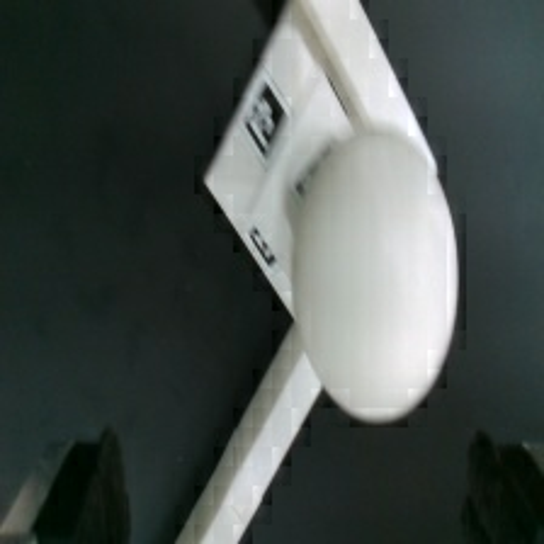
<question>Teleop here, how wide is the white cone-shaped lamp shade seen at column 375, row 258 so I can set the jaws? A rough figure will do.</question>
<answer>roughly 6 centimetres</answer>
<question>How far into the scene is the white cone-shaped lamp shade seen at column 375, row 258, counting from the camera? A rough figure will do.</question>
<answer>Around 13 centimetres.</answer>
